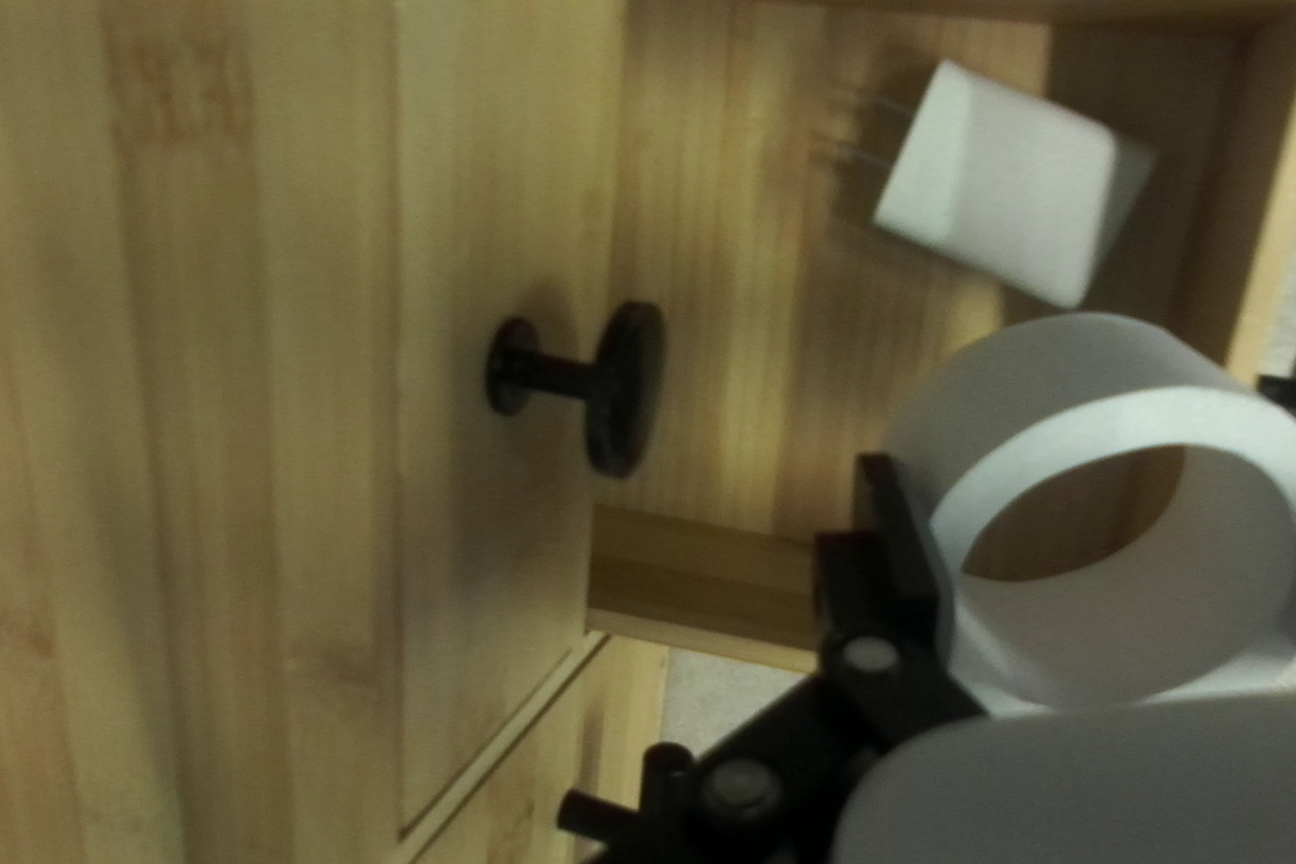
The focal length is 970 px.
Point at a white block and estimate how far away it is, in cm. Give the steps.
Pixel: (1001, 188)
Edges: (905, 137), (1118, 233)
Size in pixels = √((1118 - 905)² + (233 - 137)²) = 234 px
True size ≈ 5.3 cm
Depth = focal length × true size / size in pixels = 970 × 5.3 / 234 = 22.0 cm
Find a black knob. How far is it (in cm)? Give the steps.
Pixel: (624, 387)
Edges: (485, 372), (658, 394)
Size in pixels = √((658 - 485)² + (394 - 372)²) = 174 px
True size ≈ 2.9 cm
Depth = focal length × true size / size in pixels = 970 × 2.9 / 174 = 16.2 cm
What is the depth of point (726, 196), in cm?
25.3
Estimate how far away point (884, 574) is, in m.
0.123
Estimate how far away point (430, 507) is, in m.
0.151
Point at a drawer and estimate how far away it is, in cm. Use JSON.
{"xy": [1291, 180], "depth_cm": 17.2}
